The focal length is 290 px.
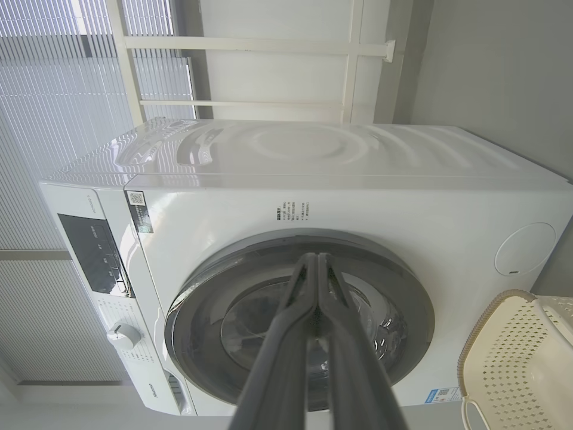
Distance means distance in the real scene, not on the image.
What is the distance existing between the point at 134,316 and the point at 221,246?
22.9cm

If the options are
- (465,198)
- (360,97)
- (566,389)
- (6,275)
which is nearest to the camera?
(465,198)

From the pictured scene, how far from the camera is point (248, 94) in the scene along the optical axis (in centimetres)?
103.4

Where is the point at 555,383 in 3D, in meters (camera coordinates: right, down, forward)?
(0.470, 0.296, 0.459)

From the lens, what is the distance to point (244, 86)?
40.29 inches

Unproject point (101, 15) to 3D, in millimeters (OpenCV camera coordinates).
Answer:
(-582, -626, 924)

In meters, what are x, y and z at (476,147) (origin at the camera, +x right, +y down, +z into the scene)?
(0.371, -0.133, 0.540)

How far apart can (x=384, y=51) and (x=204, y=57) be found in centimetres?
59.6

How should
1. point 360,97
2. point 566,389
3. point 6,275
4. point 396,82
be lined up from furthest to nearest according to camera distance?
point 6,275 > point 360,97 > point 396,82 > point 566,389

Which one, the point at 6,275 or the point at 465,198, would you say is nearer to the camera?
the point at 465,198

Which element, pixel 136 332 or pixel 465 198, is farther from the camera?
pixel 136 332

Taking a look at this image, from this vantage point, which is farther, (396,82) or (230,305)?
(396,82)

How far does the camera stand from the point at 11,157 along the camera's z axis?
113.0 centimetres

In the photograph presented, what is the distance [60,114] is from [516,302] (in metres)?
1.404

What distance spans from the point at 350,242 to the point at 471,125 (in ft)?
1.638

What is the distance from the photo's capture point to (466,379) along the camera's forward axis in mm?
502

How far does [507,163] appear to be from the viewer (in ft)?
1.529

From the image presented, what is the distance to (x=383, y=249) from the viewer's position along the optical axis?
404mm

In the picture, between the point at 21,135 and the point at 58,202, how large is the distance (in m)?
0.985

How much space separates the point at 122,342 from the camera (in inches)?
21.13

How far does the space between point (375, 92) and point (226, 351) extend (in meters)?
0.944

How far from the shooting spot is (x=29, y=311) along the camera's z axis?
1499 millimetres

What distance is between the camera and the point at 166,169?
17.23 inches
